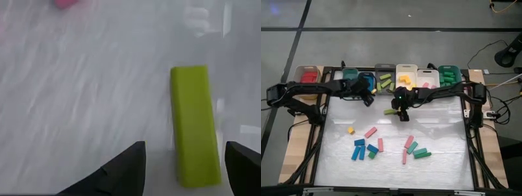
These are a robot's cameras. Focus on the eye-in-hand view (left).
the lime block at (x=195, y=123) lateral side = right
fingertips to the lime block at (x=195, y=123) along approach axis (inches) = 1.2
